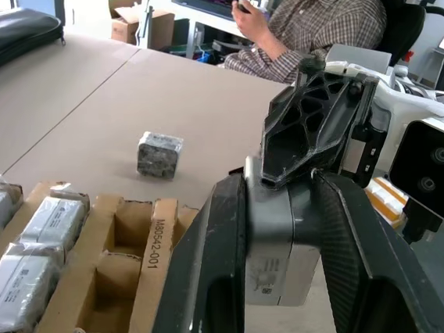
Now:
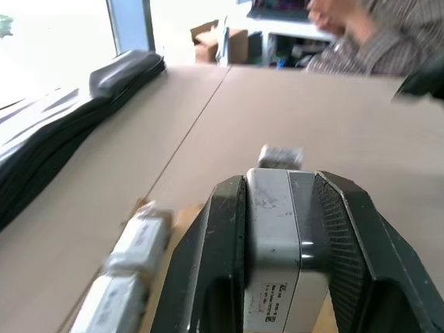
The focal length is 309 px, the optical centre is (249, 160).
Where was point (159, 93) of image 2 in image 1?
[51, 61]
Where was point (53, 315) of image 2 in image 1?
out of view
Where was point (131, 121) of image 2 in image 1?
[8, 86]
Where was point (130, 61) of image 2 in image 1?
[16, 19]
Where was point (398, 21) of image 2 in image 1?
[308, 38]
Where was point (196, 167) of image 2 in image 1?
[76, 145]
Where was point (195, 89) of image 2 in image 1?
[95, 64]
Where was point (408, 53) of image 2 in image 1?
hidden
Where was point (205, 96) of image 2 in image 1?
[105, 73]
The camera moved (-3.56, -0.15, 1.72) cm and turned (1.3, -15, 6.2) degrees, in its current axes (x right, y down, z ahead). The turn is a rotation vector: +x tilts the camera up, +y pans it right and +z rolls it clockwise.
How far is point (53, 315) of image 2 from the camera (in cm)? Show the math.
Same point in image 1: out of view, so can't triangulate
Estimated depth: about 19.8 cm
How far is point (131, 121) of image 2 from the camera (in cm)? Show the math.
Same point in image 1: (8, 86)
Lens distortion: too large to triangulate
Estimated depth: about 43.0 cm
